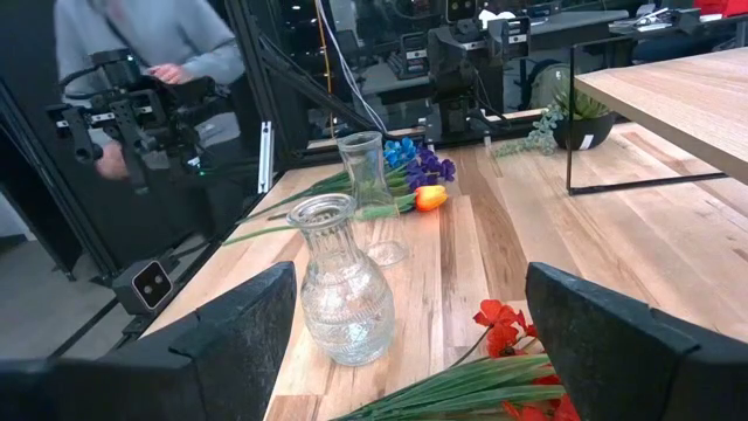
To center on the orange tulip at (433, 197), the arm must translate right.
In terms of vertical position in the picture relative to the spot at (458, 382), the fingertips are further up.
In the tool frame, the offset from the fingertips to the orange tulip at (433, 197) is 5.9 cm right, 10.8 cm down and 39.8 cm forward.
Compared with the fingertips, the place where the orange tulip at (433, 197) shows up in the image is higher.
